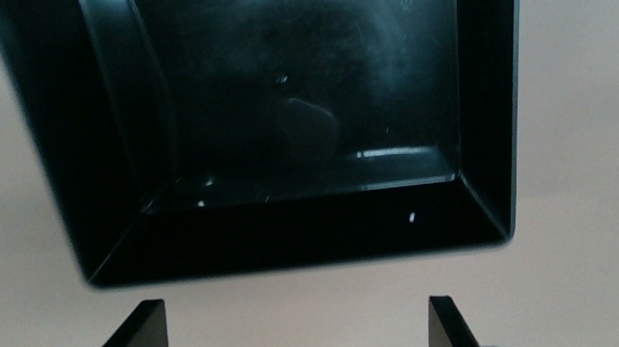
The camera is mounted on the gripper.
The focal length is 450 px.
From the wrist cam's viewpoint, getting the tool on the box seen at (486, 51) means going up.
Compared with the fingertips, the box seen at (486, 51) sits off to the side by 13 centimetres right.
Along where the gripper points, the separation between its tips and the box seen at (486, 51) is 17 centimetres.
